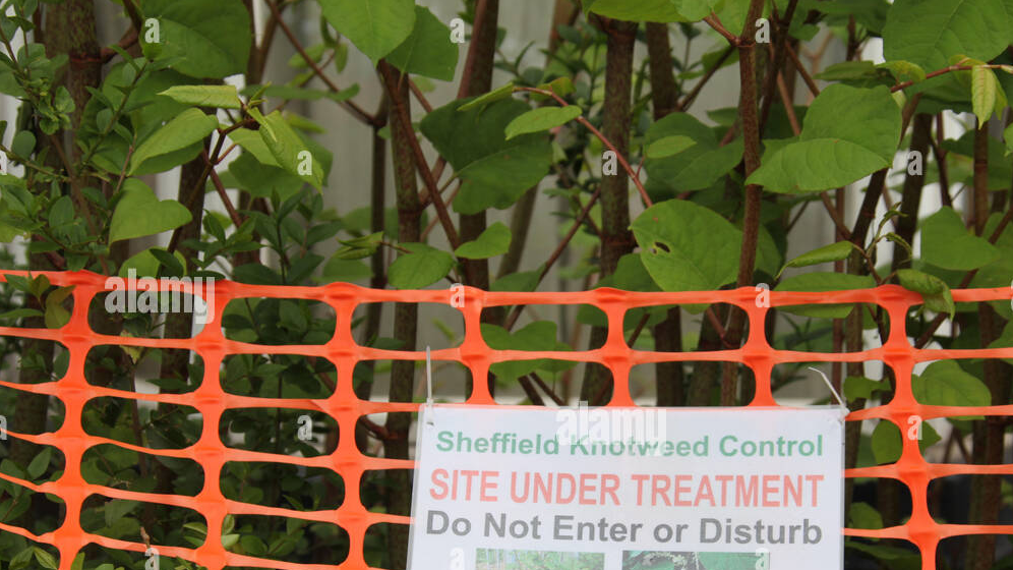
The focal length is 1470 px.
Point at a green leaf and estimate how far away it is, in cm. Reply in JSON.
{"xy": [834, 143], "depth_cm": 101.7}
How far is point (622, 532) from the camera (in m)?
1.070
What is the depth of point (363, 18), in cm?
102.4
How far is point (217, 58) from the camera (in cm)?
113.0
